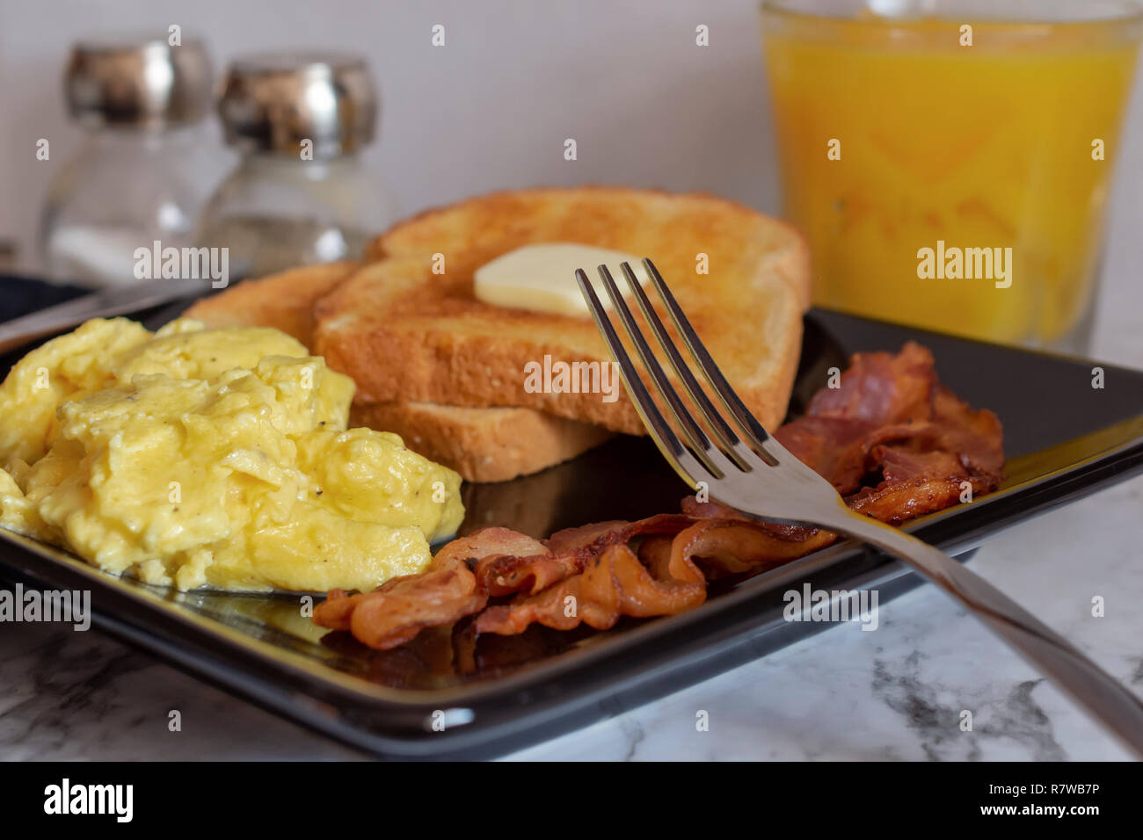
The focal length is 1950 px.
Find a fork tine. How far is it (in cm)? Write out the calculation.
Location: (641, 394)
Edge pixels: (575, 273), (694, 483)
Size in the image = √((694 − 575)² + (483 − 273)²) = 241 px
True size ≈ 4.6 cm
Distance = focal length × true size / size in the image = 1950 × 4.6 / 241 = 37.2 cm
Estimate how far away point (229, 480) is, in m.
0.35
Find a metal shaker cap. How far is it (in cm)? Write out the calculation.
Location: (298, 103)
Edge pixels: (218, 102), (377, 105)
Size in the image = √((377 − 218)² + (105 − 102)²) = 159 px
True size ≈ 4.5 cm
Distance = focal length × true size / size in the image = 1950 × 4.5 / 159 = 55.2 cm
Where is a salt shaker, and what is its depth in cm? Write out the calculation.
Location: (128, 159)
Edge pixels: (91, 285), (163, 38)
Size in the image = √((163 − 91)² + (285 − 38)²) = 257 px
True size ≈ 8.2 cm
Distance = focal length × true size / size in the image = 1950 × 8.2 / 257 = 62.2 cm
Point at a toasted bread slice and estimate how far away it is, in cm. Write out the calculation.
Location: (499, 341)
Edge pixels: (318, 320), (808, 282)
Size in the image = √((808 − 318)² + (320 − 282)²) = 491 px
True size ≈ 11.4 cm
Distance = focal length × true size / size in the image = 1950 × 11.4 / 491 = 45.3 cm
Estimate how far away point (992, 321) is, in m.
0.51
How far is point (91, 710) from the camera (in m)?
0.34
